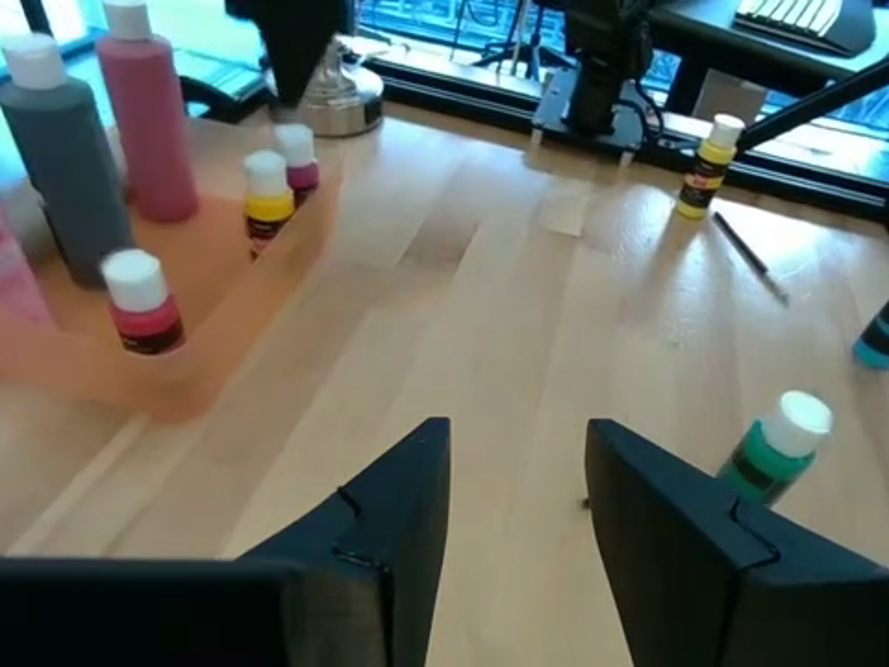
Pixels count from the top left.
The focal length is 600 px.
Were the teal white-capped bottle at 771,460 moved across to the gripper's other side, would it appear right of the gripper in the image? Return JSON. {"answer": "no"}
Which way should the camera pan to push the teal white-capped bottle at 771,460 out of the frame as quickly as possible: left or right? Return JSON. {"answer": "left"}
